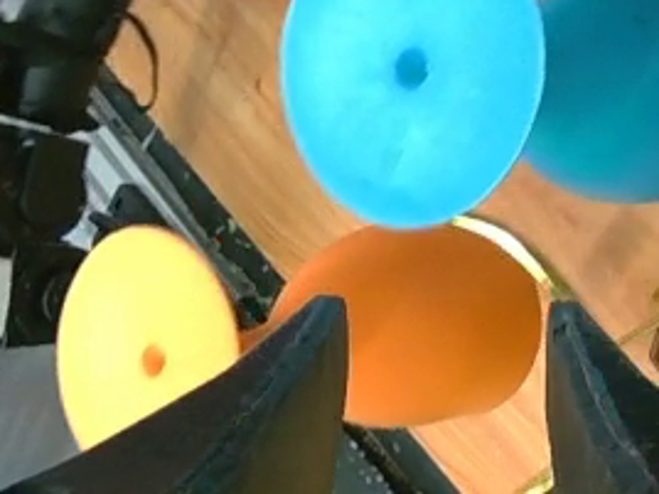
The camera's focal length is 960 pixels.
What depth would a depth sensor at the camera report for the point at (389, 320)? Use metres. A rough figure will do.
0.34 metres
The point at (404, 369) vs the point at (340, 92): how much deeper into the scene is the first? Use metres. A rough figure will do.
0.12 metres
Which is the closer of the two, the point at (227, 269) or the point at (119, 458)?
The point at (119, 458)
